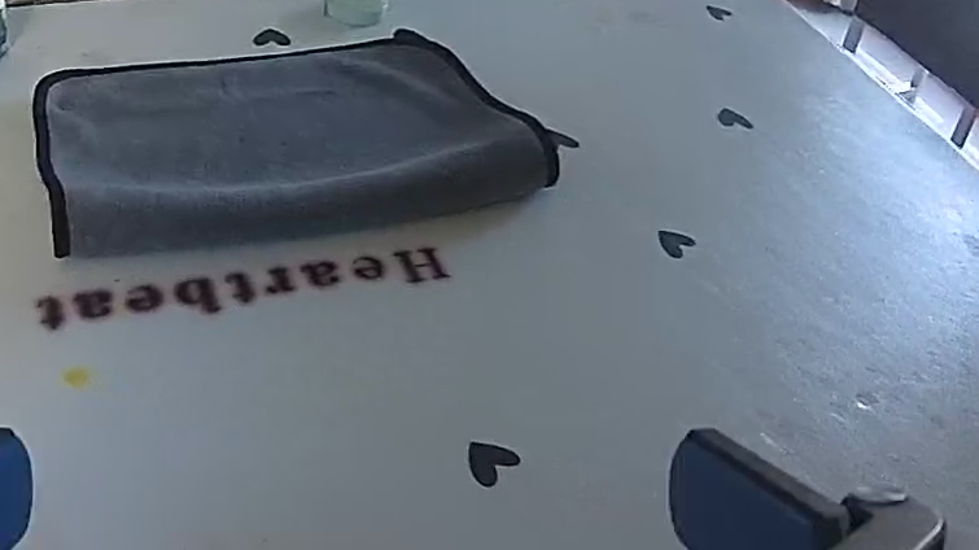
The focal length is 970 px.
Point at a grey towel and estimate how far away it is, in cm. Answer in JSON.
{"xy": [355, 135], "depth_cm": 61.0}
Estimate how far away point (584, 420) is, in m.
0.454
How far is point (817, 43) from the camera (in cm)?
82.1
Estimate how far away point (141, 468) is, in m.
0.409
